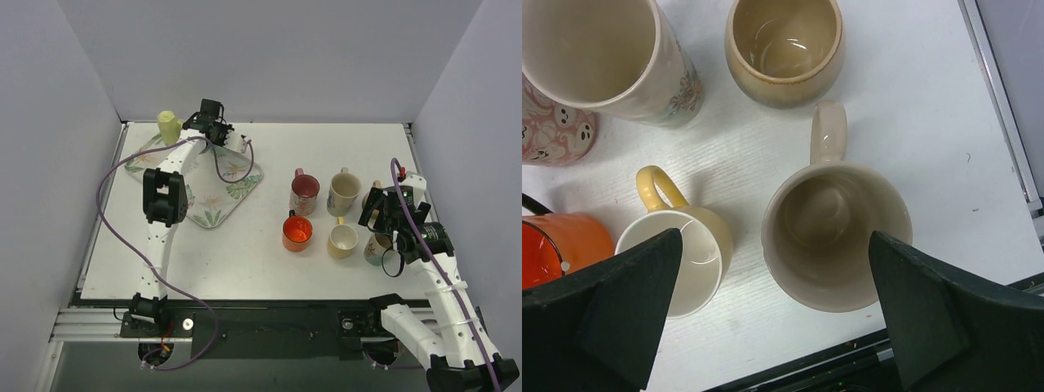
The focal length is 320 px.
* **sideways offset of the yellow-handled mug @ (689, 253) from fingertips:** 9.2 centimetres left.
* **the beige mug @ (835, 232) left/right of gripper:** Right.
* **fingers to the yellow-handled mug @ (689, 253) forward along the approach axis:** 8.7 centimetres.
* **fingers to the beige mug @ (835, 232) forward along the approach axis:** 9.9 centimetres.
